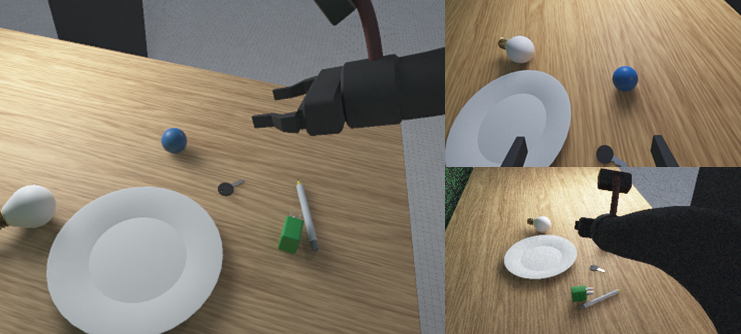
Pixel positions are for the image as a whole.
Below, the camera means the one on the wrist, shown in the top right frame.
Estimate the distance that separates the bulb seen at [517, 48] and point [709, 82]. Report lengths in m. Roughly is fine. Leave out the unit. 0.35
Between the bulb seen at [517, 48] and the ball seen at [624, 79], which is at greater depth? bulb
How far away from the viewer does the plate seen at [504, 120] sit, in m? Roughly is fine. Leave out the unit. 0.34
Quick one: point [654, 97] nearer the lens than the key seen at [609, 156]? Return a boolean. false
